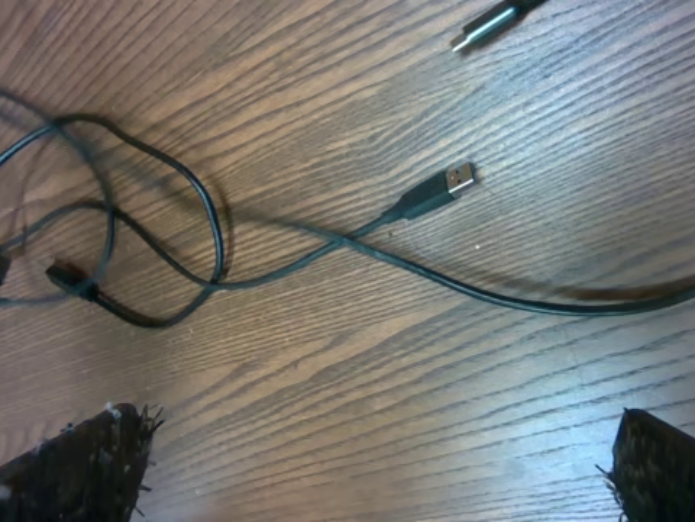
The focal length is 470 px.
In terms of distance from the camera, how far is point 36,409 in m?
0.416

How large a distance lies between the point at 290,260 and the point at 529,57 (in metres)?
0.158

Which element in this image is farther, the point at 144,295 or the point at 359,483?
the point at 144,295

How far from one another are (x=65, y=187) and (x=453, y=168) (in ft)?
0.888

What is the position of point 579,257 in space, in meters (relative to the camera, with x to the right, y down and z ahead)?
(0.103, -0.002, 0.200)

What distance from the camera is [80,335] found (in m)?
0.367

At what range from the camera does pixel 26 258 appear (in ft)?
1.232

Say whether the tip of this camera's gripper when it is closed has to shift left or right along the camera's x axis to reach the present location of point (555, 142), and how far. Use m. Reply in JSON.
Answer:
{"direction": "right", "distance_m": 0.081}

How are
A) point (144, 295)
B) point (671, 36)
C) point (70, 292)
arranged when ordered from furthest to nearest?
1. point (70, 292)
2. point (144, 295)
3. point (671, 36)

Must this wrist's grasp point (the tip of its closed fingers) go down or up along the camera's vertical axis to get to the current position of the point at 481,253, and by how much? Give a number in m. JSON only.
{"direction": "up", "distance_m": 0.038}

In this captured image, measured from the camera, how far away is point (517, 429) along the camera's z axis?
230 millimetres

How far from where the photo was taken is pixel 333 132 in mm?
240

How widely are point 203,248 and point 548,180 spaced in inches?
7.93

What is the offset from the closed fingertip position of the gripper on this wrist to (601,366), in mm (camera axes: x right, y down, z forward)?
(108, 14, 111)

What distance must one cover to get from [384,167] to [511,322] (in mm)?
98

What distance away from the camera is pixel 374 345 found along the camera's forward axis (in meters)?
0.256

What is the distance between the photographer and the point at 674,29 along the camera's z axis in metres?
0.167

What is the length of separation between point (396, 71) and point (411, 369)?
150 mm

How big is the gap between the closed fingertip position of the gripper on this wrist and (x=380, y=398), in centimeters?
17.3

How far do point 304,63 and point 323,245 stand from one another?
0.094 m

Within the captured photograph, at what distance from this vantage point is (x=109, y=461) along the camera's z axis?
0.083 m

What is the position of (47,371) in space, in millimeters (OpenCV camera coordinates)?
(-239, 89, 396)

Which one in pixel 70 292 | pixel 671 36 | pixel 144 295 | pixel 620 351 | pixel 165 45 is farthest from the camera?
pixel 70 292

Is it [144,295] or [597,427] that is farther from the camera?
[144,295]

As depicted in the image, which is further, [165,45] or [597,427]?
[165,45]

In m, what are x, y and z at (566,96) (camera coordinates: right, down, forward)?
(0.092, -0.069, 0.189)

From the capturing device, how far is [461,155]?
0.214m
